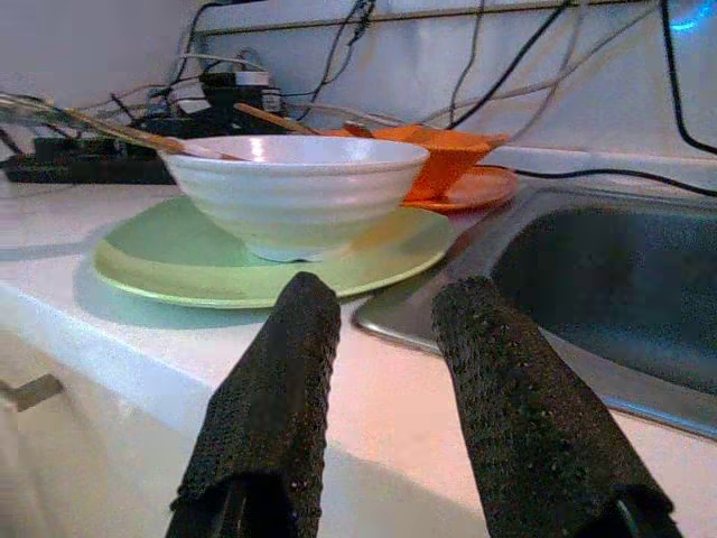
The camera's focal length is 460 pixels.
If you measured from the camera, how much farther would the spot at (631,120) be than the spot at (120,259)? Tell me briefly.
By about 245 millimetres.
From this vantage point, how far off is the spot at (474,441)? Tell me briefly.
Maybe 80 millimetres.
Give me the range from the camera to the spot at (285,379). Tell me briefly.
Close to 67 millimetres.
please estimate depth for the spot at (522,61)
Tell me briefly.
Somewhere near 528 millimetres.
Pick the farther one: the spot at (409,494) or the spot at (481,424). Answer in a sentence.
It would be the spot at (409,494).
